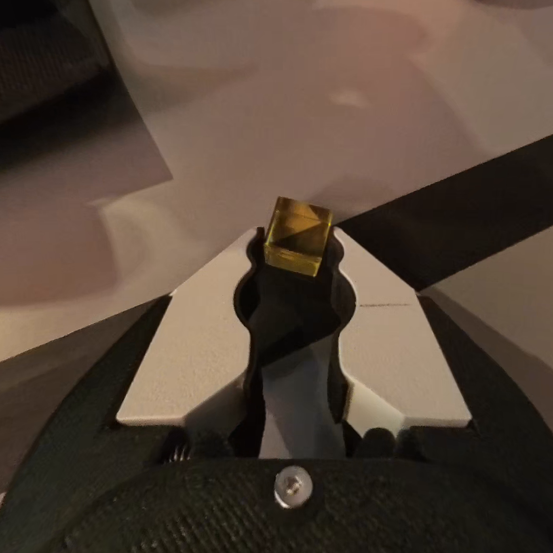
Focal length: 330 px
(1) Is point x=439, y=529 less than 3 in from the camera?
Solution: Yes
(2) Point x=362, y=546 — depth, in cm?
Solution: 4.5 cm
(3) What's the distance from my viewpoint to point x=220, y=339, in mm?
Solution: 83 mm
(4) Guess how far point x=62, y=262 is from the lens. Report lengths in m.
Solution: 0.158 m
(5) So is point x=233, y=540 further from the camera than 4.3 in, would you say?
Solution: No
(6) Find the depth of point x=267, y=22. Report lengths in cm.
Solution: 20.5 cm
